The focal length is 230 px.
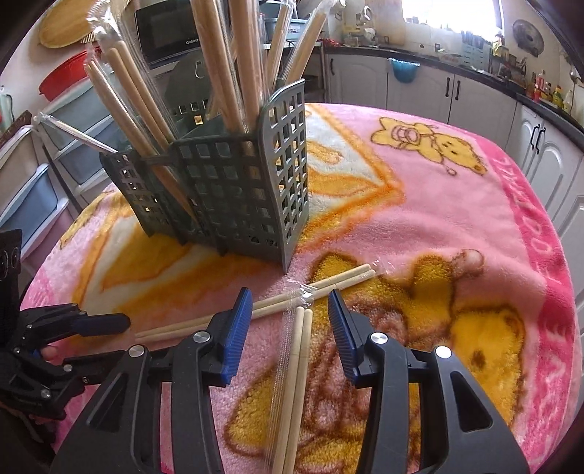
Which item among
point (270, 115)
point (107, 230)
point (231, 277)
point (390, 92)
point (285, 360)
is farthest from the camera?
point (390, 92)

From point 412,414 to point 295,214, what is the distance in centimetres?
15.8

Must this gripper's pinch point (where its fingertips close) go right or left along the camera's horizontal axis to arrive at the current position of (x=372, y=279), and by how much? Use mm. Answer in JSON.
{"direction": "right", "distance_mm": 57}

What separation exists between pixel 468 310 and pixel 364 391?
0.098 metres

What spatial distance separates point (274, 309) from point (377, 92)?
1.457 meters

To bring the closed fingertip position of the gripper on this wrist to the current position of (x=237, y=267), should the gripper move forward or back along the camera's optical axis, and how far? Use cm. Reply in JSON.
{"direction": "forward", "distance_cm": 4.5}

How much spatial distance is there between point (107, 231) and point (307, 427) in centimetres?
32.6

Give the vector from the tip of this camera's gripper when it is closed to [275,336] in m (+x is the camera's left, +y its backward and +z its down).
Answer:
(0.010, -0.004, 0.025)

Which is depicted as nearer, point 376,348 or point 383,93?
point 376,348

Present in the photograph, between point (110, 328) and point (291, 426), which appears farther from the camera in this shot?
point (110, 328)

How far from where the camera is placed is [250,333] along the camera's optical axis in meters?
0.137

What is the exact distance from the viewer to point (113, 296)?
0.538 feet

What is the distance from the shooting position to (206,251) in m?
0.190

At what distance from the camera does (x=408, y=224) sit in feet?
0.593

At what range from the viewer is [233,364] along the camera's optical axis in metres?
0.076

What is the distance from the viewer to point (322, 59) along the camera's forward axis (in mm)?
1089

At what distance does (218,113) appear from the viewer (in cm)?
14.0

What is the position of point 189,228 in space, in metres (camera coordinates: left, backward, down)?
(0.089, -0.185, -0.010)

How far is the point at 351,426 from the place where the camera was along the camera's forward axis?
9.0 cm

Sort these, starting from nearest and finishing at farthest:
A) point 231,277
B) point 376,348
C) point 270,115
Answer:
point 376,348, point 270,115, point 231,277

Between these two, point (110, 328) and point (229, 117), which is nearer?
point (229, 117)

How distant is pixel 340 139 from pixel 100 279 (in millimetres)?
373

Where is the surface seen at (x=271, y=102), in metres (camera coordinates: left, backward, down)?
(0.008, -0.088, -0.063)

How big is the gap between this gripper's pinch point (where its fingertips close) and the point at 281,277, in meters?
0.036

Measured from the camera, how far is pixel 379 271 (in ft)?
0.499

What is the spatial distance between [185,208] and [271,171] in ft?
0.311

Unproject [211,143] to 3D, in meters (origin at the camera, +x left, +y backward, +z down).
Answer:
(0.041, -0.103, -0.050)
